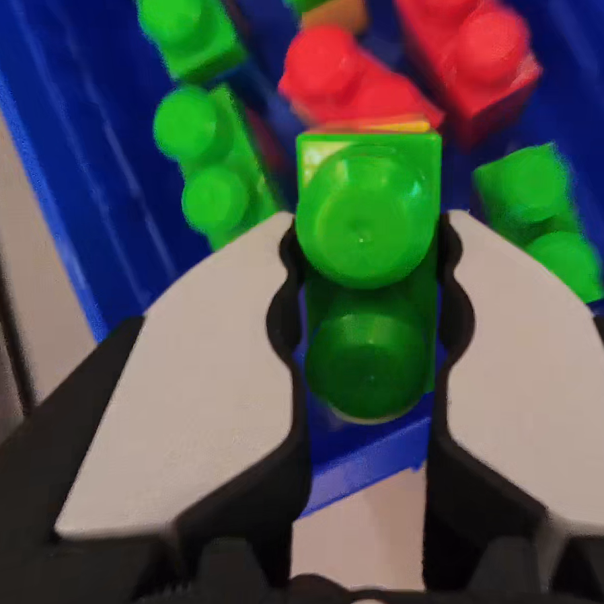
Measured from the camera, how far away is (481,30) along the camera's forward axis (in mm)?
179

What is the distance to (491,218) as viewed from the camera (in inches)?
7.82

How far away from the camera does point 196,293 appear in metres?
0.102

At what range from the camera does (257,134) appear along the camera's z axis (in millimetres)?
246

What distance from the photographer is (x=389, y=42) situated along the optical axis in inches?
10.48

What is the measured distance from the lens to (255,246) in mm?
113

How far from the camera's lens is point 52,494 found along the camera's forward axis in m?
0.072

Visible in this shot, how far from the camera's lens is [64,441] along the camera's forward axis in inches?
3.09
